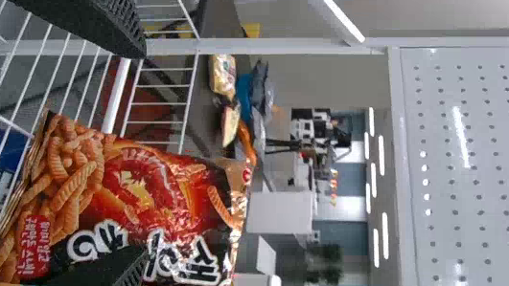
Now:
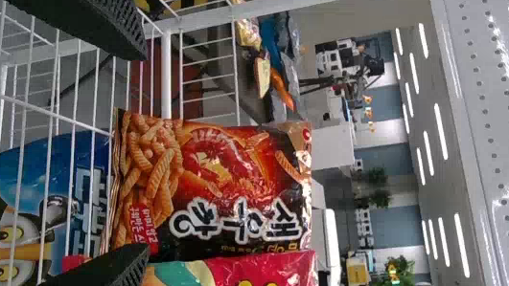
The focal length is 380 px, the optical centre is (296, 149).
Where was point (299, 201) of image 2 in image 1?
[224, 245]
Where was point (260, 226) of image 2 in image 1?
[173, 264]
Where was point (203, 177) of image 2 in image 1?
[122, 198]
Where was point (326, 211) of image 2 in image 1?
[272, 278]
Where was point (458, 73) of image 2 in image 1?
[406, 141]
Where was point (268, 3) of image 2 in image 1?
[239, 43]
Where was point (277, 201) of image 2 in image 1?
[199, 239]
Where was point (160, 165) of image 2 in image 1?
[77, 176]
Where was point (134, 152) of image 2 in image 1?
[52, 158]
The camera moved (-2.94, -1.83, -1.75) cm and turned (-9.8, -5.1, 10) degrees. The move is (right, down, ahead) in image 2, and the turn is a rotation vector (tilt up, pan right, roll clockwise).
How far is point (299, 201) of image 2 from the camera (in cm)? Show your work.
In image 1: (224, 245)
Lens distortion: small
Corrected for the turn = (224, 245) rotated by (9.8, 5.1, -10) degrees = (271, 185)
Parallax in x = 271 − 299 = -28 px
Pixels from centre = 271 − 296 = -25 px
Depth = (focal length × move right − pixels from centre × move ahead) ÷ parallax = (380 × (-2.94) − (-25) × (-1.75)) ÷ (-28) = (-1117.2 − 43.75) ÷ (-28) = -1160.95 ÷ (-28) = 41.5 cm
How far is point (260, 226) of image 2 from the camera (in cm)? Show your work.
In image 1: (173, 264)
Lens distortion: small
Corrected for the turn = (173, 264) rotated by (9.8, 5.1, -10) degrees = (228, 210)
Parallax in x = 228 − 260 = -32 px
Pixels from centre = 228 − 296 = -68 px
Depth = (focal length × move right − pixels from centre × move ahead) ÷ parallax = (380 × (-2.94) − (-68) × (-1.75)) ÷ (-32) = (-1117.2 − 119) ÷ (-32) = -1236.2 ÷ (-32) = 38.6 cm
